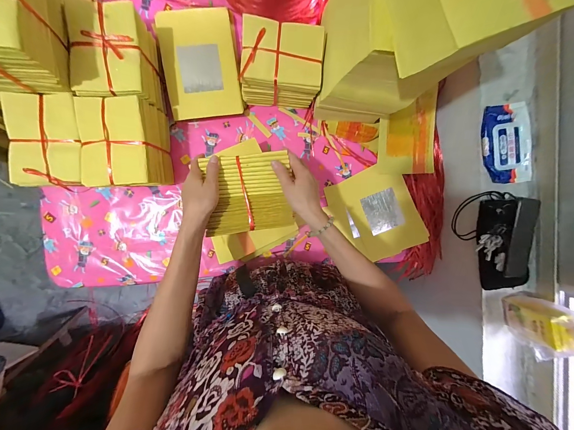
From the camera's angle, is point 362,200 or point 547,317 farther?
point 362,200

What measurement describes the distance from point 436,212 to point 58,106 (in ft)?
2.854

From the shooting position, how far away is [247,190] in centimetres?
45.1

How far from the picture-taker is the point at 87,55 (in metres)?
0.441

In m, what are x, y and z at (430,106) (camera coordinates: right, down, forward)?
(0.371, -0.280, 0.635)

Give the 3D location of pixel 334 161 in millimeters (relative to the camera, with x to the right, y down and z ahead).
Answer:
(125, -140, 648)

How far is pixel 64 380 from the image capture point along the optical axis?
861 millimetres

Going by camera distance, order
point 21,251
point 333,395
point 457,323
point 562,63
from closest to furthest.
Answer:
point 333,395 → point 562,63 → point 457,323 → point 21,251

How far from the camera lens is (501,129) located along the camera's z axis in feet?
1.757

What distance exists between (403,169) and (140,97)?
616 mm

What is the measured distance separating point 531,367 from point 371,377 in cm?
60.4

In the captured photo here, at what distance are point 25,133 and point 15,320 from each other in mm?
1413

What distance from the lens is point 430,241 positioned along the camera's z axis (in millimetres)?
661

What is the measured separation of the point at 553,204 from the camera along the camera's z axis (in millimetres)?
502

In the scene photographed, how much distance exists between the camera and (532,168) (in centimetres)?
53.4

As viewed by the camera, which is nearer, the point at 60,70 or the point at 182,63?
the point at 60,70

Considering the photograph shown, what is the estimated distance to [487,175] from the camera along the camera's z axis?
21.46 inches

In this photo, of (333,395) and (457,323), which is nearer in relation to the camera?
(333,395)

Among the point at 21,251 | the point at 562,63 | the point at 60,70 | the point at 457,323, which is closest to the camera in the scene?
the point at 60,70

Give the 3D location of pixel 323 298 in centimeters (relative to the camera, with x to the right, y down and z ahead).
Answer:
(5.6, 12.9, 38.0)

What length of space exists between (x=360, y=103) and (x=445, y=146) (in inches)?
11.89

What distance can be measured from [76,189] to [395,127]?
79.2 cm

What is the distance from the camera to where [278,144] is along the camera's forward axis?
0.631m
